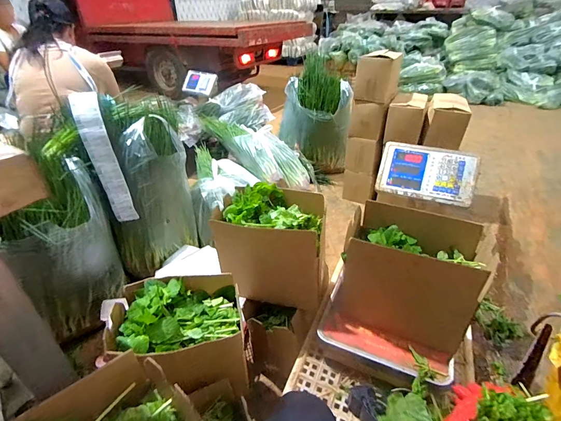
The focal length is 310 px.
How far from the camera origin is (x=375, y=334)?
2.332 ft

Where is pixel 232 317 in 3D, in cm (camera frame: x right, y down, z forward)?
(-10.6, 23.6, 69.2)

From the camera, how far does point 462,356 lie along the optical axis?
0.753 meters

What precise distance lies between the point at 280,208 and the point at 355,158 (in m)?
0.874

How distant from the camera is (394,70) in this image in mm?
1257

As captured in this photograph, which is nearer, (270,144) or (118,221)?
(118,221)

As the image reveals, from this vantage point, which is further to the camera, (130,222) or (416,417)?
(130,222)

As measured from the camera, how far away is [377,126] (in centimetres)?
140.3

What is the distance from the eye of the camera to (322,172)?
1.798 metres

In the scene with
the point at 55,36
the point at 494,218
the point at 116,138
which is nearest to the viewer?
the point at 116,138

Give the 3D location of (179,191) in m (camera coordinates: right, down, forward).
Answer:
(-0.354, -0.066, 1.089)

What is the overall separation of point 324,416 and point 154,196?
791 millimetres

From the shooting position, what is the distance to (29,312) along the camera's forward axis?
0.370 m

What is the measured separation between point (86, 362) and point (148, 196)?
20.88 inches

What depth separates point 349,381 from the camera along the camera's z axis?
2.333 feet

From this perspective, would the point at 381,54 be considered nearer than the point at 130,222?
No

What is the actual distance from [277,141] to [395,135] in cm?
57.3

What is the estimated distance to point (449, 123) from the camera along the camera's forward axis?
127.6 centimetres

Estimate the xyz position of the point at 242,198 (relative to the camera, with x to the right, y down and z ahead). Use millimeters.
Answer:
(-93, -30, 759)

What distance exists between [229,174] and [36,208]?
79.1cm

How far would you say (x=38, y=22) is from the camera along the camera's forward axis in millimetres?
1220

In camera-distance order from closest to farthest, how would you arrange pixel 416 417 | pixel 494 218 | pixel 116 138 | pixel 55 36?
pixel 416 417, pixel 116 138, pixel 55 36, pixel 494 218

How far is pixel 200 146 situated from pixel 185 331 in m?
1.085
